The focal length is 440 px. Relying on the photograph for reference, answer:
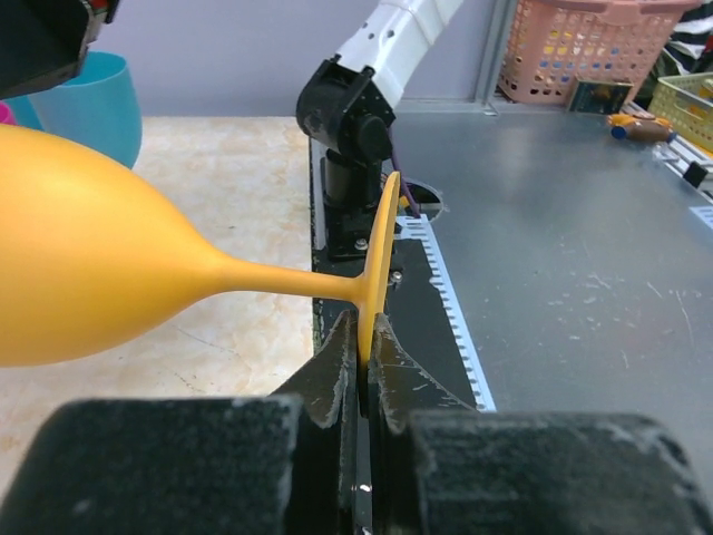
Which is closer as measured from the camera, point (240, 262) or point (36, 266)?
point (36, 266)

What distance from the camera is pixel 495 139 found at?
0.65 meters

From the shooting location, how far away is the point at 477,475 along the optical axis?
31 mm

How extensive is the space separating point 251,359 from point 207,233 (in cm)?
17.5

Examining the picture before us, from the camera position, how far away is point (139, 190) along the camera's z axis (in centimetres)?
13.0

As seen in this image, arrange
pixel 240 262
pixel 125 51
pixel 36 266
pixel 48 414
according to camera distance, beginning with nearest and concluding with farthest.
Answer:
1. pixel 36 266
2. pixel 240 262
3. pixel 48 414
4. pixel 125 51

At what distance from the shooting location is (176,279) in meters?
0.13

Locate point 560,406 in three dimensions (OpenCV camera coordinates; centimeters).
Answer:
(1.6, 1.1, 3.4)

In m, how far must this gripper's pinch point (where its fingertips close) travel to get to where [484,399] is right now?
0.22

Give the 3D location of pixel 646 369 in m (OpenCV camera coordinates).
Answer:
(0.235, 0.084, 0.356)

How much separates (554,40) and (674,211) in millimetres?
330

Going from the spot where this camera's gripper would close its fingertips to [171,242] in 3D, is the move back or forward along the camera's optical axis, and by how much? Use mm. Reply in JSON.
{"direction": "back", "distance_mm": 21}

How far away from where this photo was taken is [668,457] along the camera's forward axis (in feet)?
0.10

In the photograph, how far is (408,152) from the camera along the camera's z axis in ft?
2.00

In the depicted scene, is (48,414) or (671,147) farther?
(671,147)

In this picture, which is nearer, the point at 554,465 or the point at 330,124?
the point at 554,465

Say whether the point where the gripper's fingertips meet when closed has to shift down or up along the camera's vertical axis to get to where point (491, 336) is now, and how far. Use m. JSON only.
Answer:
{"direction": "down", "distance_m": 0.039}

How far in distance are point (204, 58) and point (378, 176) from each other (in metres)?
0.40

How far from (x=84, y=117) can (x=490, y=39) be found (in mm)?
593

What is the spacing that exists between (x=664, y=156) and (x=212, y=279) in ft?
2.38

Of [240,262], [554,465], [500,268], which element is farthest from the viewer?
[500,268]

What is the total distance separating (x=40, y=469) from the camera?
32 mm

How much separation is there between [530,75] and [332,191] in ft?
1.50

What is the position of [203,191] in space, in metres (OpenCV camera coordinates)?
(-0.191, -0.093, 0.523)

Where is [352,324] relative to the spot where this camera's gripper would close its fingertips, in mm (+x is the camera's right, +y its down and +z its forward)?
(-4, -2, -18)

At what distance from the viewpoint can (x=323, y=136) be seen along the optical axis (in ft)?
1.33

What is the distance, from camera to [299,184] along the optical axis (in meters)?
0.55
